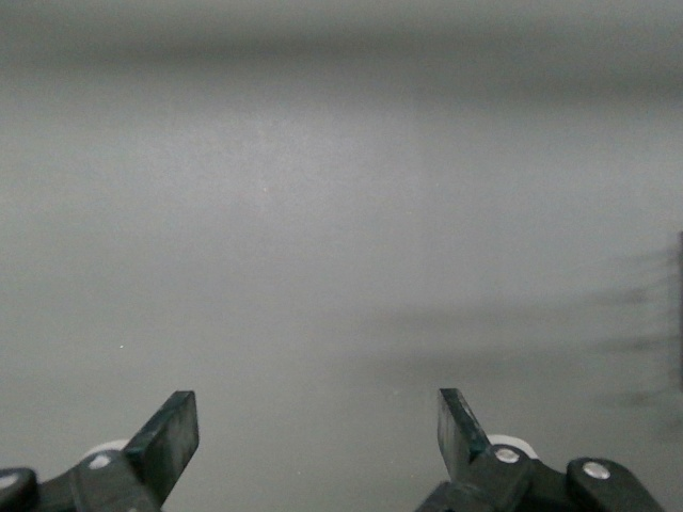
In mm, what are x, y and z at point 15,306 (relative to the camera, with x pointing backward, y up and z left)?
(-580, -65, 466)

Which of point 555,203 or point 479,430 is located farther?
point 555,203

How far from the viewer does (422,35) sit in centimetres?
53.1

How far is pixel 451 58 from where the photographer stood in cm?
53.3

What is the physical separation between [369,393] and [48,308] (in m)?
0.47

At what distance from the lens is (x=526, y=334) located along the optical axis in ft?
1.85

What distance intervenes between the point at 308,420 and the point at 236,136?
406mm

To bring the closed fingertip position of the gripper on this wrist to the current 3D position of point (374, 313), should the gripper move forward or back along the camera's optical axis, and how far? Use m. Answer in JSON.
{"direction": "forward", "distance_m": 0.404}

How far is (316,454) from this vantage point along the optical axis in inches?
23.22

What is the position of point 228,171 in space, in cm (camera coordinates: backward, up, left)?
(-55.4, 12.0, 15.6)

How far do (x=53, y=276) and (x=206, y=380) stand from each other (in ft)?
0.85

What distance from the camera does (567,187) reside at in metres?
0.55

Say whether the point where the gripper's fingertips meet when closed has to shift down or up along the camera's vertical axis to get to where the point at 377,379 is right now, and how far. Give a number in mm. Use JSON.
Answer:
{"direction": "down", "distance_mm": 103}

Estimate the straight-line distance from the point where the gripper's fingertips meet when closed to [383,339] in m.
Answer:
0.41

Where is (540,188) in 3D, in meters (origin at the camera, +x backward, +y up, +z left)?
(-0.546, 0.096, -0.260)

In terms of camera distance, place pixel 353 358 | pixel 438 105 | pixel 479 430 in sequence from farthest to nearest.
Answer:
pixel 353 358, pixel 438 105, pixel 479 430

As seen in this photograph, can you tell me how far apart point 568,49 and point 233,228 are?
497 millimetres

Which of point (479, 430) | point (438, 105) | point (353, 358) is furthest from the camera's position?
point (353, 358)

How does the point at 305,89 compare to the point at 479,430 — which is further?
the point at 305,89

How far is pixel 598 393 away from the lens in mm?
570

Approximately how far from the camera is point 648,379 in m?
0.57

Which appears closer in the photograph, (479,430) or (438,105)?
(479,430)

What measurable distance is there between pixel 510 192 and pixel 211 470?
1.885 ft

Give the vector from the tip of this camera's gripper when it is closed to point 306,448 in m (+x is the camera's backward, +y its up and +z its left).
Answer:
(-0.425, -0.207, 0.044)

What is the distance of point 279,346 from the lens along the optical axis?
1.889 ft

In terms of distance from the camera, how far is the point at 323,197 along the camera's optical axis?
1.820ft

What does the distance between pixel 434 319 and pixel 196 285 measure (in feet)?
1.09
